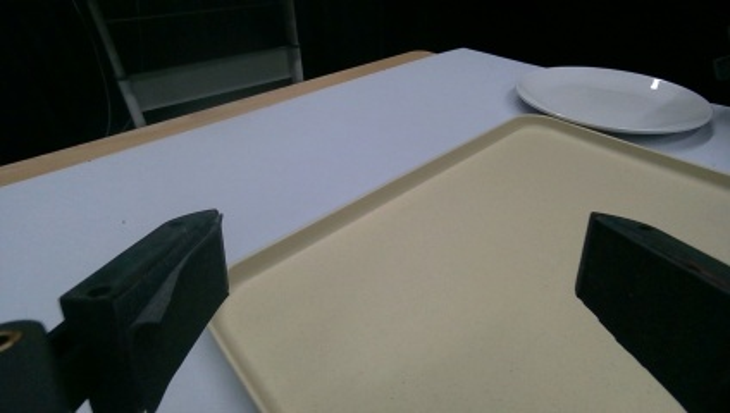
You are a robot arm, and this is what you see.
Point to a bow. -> I don't see a bow.
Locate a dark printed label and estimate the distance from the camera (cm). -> I can't spot any dark printed label.
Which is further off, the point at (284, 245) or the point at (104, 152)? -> In terms of distance to the camera, between the point at (284, 245) and the point at (104, 152) the larger belongs to the point at (104, 152).
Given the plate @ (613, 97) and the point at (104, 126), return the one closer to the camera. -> Between the plate @ (613, 97) and the point at (104, 126), the lens is nearest to the plate @ (613, 97).
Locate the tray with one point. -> (482, 284)
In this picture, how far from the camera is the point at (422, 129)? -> From where the picture was taken, the point at (422, 129) is about 40.9 cm away.
